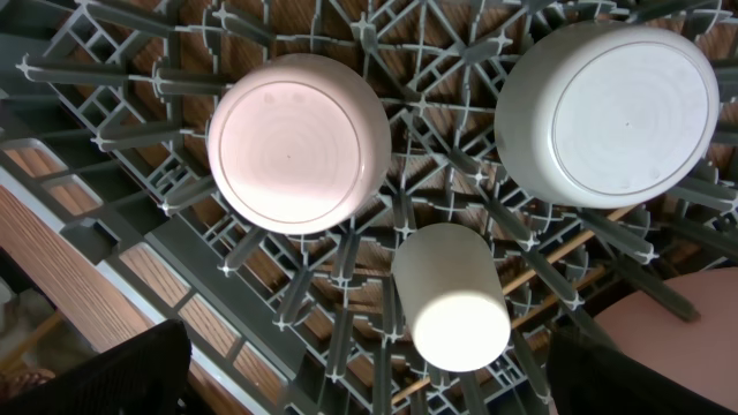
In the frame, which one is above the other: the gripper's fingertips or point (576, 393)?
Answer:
The gripper's fingertips
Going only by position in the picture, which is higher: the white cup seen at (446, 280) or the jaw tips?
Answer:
The white cup seen at (446, 280)
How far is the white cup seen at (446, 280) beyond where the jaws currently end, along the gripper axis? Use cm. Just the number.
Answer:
10.5
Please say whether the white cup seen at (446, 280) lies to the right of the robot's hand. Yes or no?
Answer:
Yes
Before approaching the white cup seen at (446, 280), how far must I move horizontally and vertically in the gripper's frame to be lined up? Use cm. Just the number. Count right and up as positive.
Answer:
(4.5, -6.0)
